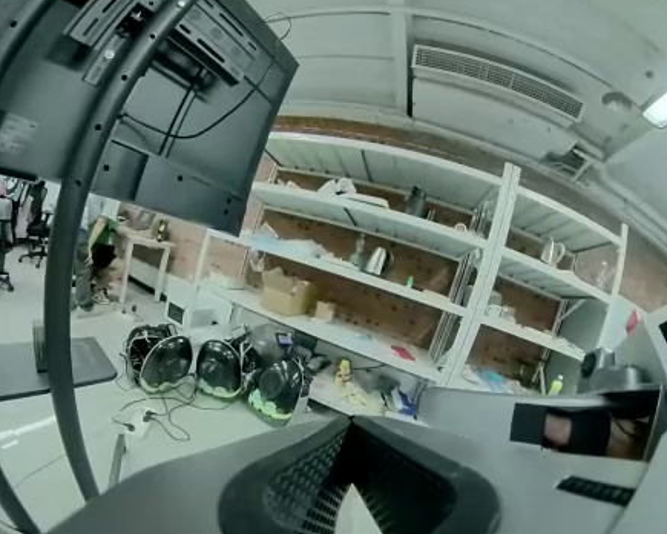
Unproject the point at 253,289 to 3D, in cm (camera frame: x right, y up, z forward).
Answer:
(-73.7, -19.3, 209.7)

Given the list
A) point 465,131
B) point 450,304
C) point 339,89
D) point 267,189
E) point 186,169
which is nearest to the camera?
point 186,169

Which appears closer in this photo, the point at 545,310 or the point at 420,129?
the point at 545,310

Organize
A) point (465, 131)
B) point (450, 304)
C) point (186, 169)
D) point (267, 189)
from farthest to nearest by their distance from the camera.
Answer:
point (465, 131)
point (267, 189)
point (450, 304)
point (186, 169)

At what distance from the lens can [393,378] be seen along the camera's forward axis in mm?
1833

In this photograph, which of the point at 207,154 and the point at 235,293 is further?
the point at 235,293

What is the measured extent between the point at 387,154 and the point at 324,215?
782 mm

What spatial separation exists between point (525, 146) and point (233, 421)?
3089mm

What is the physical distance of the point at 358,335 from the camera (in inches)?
61.72

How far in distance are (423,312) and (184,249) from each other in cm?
287.2

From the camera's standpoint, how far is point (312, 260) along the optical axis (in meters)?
1.528

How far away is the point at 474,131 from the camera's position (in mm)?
1815

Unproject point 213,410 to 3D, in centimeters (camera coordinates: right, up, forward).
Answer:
(-74.1, -83.9, 116.0)

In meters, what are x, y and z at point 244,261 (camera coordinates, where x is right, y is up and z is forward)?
(-0.944, 0.072, 2.427)

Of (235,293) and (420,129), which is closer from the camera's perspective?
(235,293)

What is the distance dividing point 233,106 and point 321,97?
2433mm

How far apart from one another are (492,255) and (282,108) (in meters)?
2.605

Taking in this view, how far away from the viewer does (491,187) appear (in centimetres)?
138.8

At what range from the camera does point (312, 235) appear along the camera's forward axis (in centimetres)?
228.9

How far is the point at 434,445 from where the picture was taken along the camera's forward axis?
0.066 metres

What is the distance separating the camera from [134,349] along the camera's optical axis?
42.96 inches

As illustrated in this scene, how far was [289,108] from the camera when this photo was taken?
2.433 meters

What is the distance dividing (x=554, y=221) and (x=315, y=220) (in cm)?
201.5
